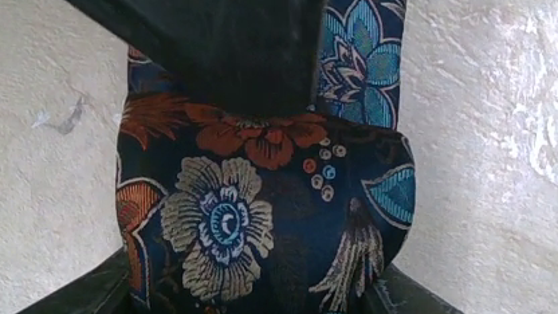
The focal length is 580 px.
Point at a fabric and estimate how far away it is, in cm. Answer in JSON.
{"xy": [264, 203], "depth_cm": 10.0}
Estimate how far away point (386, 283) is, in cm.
10.1
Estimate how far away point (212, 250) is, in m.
0.098
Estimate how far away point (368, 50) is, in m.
0.149
